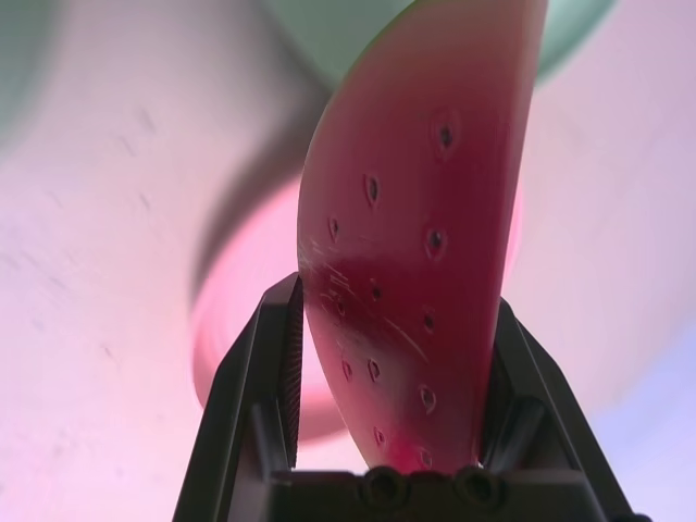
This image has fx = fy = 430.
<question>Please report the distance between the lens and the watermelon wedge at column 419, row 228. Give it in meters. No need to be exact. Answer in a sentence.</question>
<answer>It's 0.08 m away.</answer>
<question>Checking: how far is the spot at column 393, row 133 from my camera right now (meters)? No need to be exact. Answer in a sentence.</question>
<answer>The spot at column 393, row 133 sits about 0.08 m away.</answer>
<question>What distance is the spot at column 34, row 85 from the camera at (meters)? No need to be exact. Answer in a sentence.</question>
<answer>The depth is 0.12 m.</answer>
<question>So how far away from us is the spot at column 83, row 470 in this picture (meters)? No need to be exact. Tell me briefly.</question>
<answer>Approximately 0.22 m.</answer>
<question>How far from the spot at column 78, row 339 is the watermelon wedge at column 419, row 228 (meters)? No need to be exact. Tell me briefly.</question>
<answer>Somewhere around 0.16 m.</answer>
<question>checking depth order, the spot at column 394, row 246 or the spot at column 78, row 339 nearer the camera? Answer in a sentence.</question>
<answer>That would be the spot at column 394, row 246.</answer>
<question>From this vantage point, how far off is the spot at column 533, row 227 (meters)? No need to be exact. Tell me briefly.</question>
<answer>Estimated at 0.29 m.</answer>
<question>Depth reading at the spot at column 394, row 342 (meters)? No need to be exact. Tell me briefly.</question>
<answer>Looks like 0.10 m.</answer>
